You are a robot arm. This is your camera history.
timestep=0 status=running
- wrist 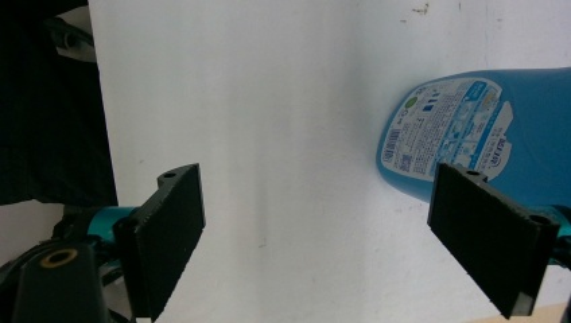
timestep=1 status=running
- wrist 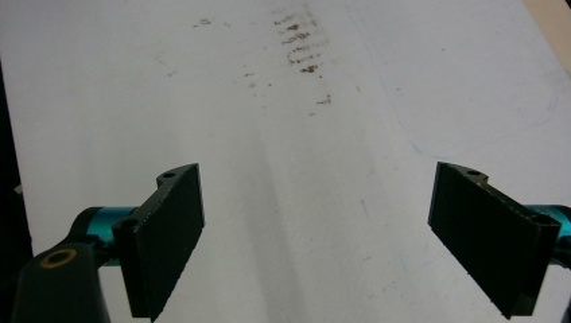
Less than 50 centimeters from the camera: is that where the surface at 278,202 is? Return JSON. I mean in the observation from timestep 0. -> {"answer": true}
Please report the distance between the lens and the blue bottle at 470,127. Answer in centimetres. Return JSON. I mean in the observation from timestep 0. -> {"answer_cm": 15.0}
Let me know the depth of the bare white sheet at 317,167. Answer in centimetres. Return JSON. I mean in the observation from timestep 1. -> {"answer_cm": 24.1}
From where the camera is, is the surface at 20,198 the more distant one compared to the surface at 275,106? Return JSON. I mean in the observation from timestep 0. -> {"answer": true}
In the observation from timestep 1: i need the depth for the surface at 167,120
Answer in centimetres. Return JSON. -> {"answer_cm": 23.5}
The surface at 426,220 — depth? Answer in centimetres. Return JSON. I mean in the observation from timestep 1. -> {"answer_cm": 24.2}
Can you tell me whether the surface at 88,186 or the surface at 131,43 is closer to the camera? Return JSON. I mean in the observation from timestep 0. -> {"answer": "surface at 131,43"}
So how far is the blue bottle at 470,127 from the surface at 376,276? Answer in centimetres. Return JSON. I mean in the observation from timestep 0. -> {"answer_cm": 15.4}
